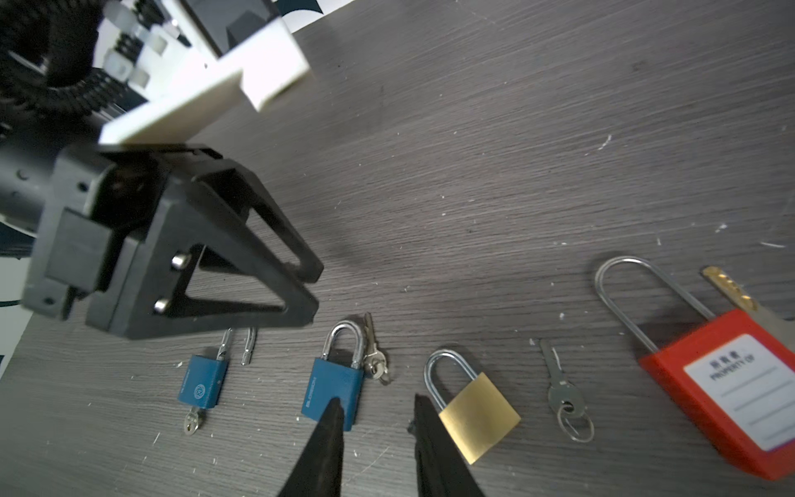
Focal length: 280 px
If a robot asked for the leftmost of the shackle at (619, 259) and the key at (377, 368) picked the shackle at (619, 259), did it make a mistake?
yes
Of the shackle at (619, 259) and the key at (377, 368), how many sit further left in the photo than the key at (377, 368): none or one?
none
